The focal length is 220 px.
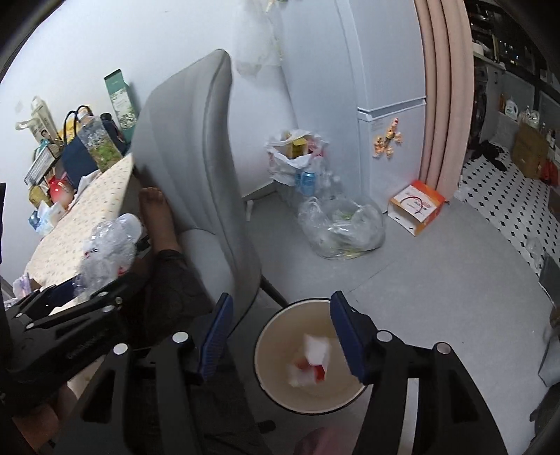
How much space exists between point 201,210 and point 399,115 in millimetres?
822

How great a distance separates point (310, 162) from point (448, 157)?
2.286 feet

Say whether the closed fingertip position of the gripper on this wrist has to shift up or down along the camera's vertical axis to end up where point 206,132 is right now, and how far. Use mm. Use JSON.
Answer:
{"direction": "up", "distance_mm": 185}

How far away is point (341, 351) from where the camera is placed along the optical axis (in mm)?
526

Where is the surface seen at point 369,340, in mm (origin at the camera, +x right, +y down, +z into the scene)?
(36, 40, 74)

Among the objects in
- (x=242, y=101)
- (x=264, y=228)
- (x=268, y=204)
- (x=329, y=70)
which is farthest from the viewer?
(x=268, y=204)

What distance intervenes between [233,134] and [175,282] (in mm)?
869

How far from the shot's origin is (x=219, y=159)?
11.21 inches

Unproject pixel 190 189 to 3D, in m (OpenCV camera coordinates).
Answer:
(-0.242, -0.137, 0.535)

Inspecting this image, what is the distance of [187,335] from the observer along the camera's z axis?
0.074 m

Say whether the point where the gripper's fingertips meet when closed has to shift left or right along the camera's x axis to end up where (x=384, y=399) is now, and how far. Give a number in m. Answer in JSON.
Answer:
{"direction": "right", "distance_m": 0.030}

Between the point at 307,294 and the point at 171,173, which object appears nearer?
the point at 171,173

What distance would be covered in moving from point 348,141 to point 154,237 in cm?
79.3

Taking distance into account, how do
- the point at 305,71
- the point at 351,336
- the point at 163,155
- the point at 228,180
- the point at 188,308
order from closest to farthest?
1. the point at 351,336
2. the point at 228,180
3. the point at 188,308
4. the point at 163,155
5. the point at 305,71

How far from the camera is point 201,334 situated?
0.080 meters

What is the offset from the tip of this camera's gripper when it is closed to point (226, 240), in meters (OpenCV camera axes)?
(-0.094, -0.035, 0.240)

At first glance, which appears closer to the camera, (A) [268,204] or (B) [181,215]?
(B) [181,215]

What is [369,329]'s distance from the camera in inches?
3.18

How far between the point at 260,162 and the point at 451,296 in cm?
120.2

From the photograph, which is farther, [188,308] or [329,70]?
[329,70]

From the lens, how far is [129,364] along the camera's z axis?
5.3 centimetres

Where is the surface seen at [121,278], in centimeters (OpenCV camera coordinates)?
(-11.8, 2.9, 12.8)

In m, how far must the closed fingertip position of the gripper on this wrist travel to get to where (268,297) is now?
0.804

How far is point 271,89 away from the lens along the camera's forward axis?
910 millimetres

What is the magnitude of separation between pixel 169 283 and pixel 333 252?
0.698 metres

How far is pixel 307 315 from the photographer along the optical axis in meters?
0.474

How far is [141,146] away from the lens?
0.485 m
